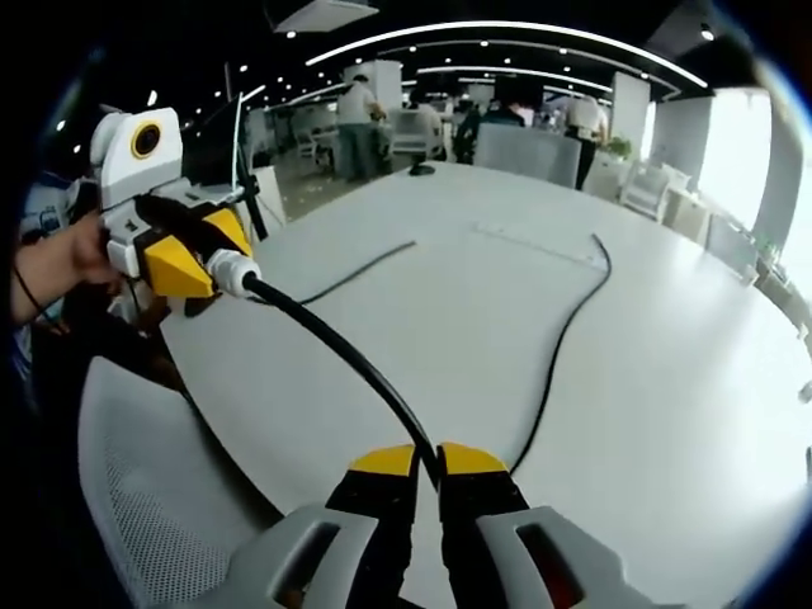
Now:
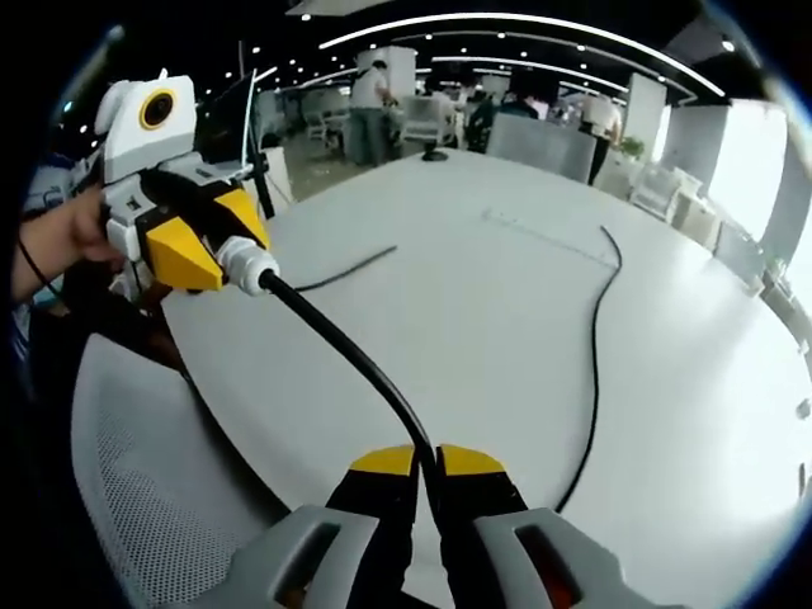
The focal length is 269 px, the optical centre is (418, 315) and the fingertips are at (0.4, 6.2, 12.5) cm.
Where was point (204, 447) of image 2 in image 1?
[205, 463]
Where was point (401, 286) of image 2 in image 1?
[392, 297]
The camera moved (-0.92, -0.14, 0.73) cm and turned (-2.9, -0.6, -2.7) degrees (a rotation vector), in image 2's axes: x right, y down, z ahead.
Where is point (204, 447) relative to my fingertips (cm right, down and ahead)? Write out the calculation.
Same point in image 1: (205, 463)
Lens distortion: too large to triangulate
Depth ≈ 19.9 cm
Right of the camera ≈ -23.6 cm
Down from the camera ≈ 14.6 cm
Offset = (right, down, depth) - fingertips = (-23.6, 14.6, 19.9) - (0.4, 6.2, 12.5) = (-24.0, 8.4, 7.4) cm
Would the fingertips close on that exact spot? no
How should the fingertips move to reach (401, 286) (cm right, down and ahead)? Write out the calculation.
Same point in image 1: (392, 297)
Lens distortion: small
With the camera's turn undone = (392, 297) rotated by (2.9, 0.6, 2.7) degrees = (396, 282)
Shift in x = 396 - 401 = -5 px, too small to triangulate
Depth ≈ 36.9 cm
Right of the camera = (x - centre x) · depth / focal length = (401 - 418) · 36.9 / 269 = -2.3 cm
Down from the camera = (y - centre y) · depth / focal length = (286 - 315) · 36.9 / 269 = -4.0 cm
Offset = (right, down, depth) - fingertips = (-2.3, -4.0, 36.9) - (0.4, 6.2, 12.5) = (-2.7, -10.2, 24.4) cm
Would the fingertips close on that exact spot? no
